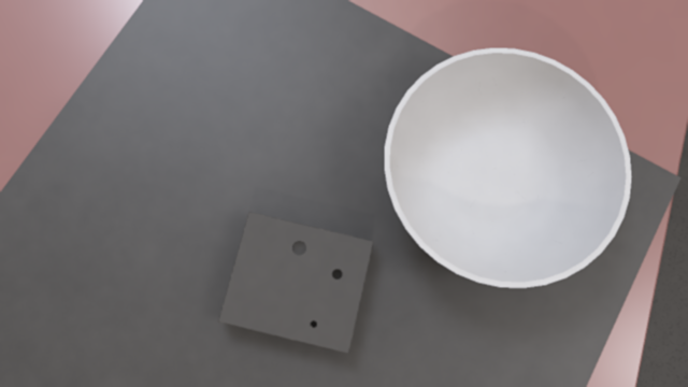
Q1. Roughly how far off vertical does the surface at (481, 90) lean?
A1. 41°

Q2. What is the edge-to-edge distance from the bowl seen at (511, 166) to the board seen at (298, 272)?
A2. 1.1 inches

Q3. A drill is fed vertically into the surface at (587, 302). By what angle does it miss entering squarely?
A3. 0°

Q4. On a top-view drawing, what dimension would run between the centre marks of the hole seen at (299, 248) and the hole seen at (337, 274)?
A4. 1.1 inches

